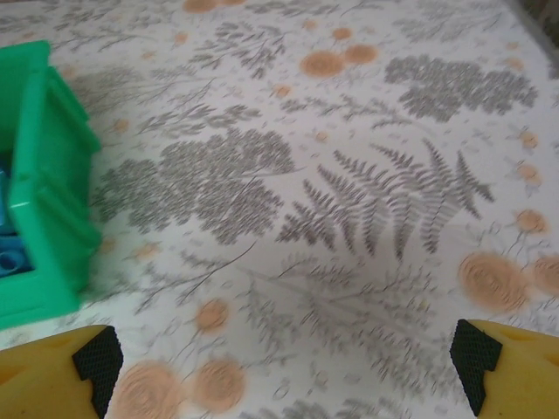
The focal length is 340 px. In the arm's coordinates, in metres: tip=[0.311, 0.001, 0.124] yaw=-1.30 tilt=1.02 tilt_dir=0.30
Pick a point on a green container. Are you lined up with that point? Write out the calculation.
Green container: at (49, 143)
Going straight down, the gripper lands at: (295, 384)
Offset right in the image ≈ -0.147 m
Offset up in the image ≈ 0.129 m
Image right, in the arm's axes = (cos(yaw), sin(yaw)) = (cos(-1.30), sin(-1.30)) = (0.267, -0.964)
Image up, in the arm's axes = (-sin(yaw), cos(yaw)) = (0.964, 0.267)
Move = offset right * image right + offset up * image up = -0.147 * (0.267, -0.964) + 0.129 * (0.964, 0.267) = (0.085, 0.176) m
Target = tip + move = (0.311, 0.001) + (0.085, 0.176) = (0.396, 0.177) m
Distance to move = sqrt(0.085^2 + 0.176^2) = 0.195 m
Lined up (within 0.02 m)? 0.195 >= 0.02, so no
